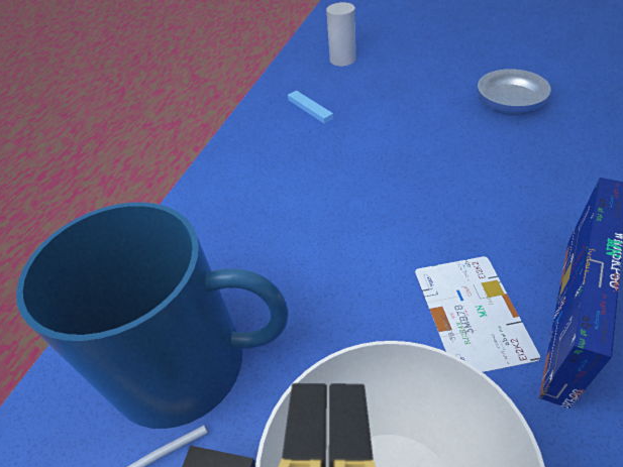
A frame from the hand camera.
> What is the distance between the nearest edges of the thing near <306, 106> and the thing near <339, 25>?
about 7.2cm
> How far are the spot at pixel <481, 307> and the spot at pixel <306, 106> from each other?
about 27.6cm
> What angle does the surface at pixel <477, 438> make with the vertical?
about 25 deg
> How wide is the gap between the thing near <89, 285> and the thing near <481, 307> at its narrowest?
about 10.1cm
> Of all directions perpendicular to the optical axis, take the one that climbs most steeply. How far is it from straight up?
about 46 deg
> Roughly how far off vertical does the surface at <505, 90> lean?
about 90 deg
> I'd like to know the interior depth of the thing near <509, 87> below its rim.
about 1.2cm
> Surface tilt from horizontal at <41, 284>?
about 90 deg
